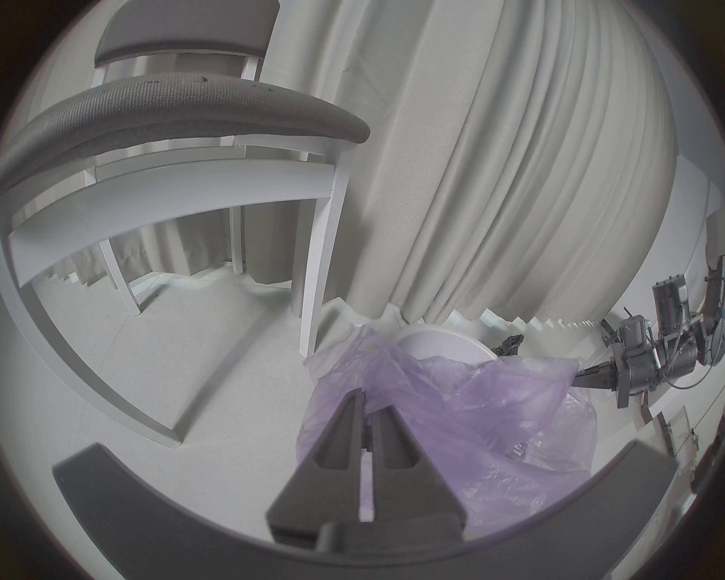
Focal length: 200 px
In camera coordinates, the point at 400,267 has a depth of 18.4 inches.
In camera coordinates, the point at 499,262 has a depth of 22.0 inches.
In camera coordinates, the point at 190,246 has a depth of 16.9 inches.
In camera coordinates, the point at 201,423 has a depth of 9.9 inches.
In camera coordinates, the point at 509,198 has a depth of 14.1 inches.
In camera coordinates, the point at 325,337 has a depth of 19.8 inches.
